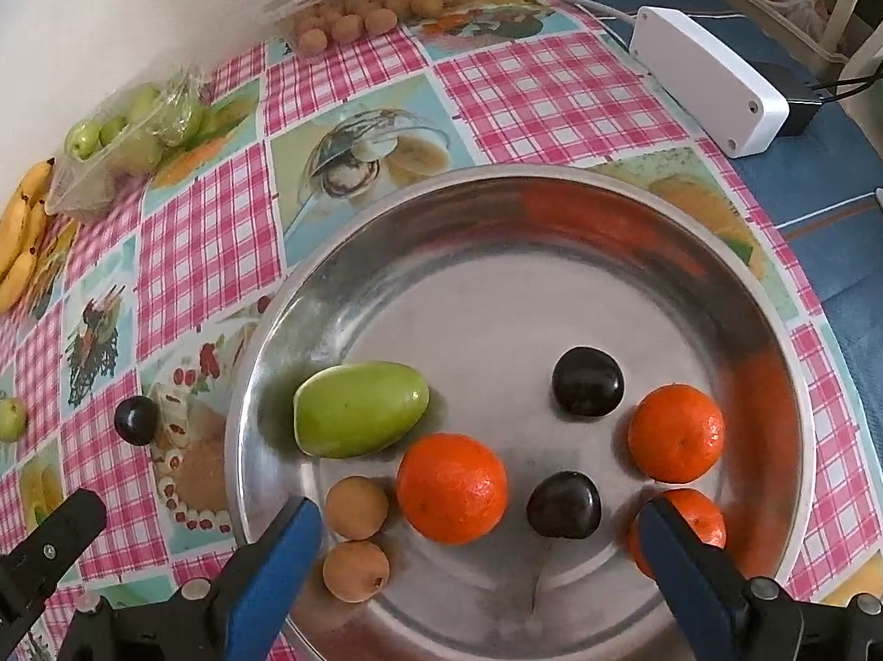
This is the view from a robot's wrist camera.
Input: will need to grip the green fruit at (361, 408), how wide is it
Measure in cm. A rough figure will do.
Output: It's about 3 centimeters across.
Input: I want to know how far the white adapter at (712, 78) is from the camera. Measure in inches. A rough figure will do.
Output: Estimated at 6 inches.
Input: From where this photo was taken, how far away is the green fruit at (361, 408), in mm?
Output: Roughly 147 millimeters.
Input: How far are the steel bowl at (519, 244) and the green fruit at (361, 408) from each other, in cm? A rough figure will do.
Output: 10 centimeters
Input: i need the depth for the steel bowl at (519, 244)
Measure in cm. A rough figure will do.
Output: About 18 centimeters.
